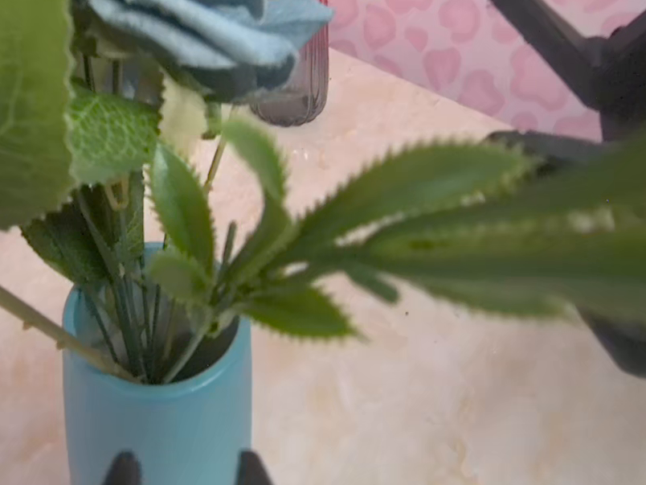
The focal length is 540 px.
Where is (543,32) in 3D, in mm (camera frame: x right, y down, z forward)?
(73, -69, 206)

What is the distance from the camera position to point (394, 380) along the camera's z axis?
1.529 feet

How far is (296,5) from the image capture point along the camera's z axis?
0.108 m

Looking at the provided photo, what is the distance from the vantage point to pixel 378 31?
866mm

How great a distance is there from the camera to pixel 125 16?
0.085 meters

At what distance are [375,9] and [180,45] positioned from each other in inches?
32.48

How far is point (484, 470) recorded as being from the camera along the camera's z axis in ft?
1.417

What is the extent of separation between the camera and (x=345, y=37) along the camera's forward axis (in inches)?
35.43

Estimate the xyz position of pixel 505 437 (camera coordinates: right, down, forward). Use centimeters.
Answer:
(12.2, 12.7, 45.4)

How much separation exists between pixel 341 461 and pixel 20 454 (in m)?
0.226

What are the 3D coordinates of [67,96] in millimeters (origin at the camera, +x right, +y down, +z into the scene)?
(-35, -19, 67)

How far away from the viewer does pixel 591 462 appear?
1.493 ft

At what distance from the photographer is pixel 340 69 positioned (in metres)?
0.810

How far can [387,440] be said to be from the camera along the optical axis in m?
0.431
